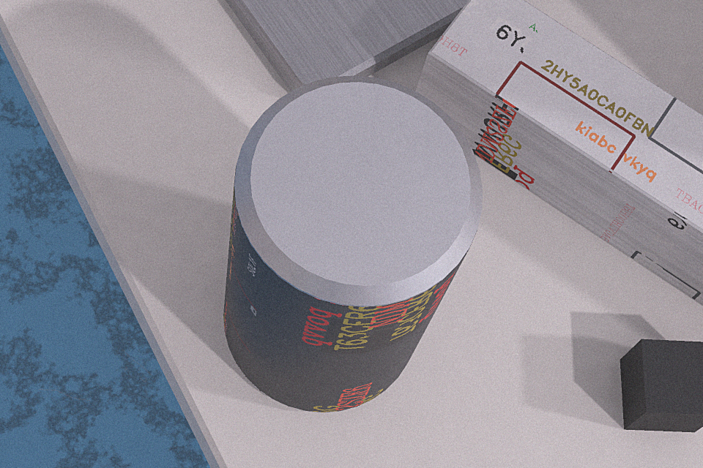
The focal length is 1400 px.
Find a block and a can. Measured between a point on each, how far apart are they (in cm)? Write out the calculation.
Block: at (663, 386), depth: about 45.7 cm
Can: at (344, 238), depth: about 35.9 cm
Gap in the image plane: about 11.5 cm
Depth gap = 45.7 - 35.9 = 9.8 cm
Straight-line distance = sqrt(gap in the image plane^2 + depth gap^2) = sqrt(11.5^2 + 9.8^2) = 15.1 cm
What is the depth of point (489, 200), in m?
0.502
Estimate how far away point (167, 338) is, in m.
0.471
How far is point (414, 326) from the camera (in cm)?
39.6
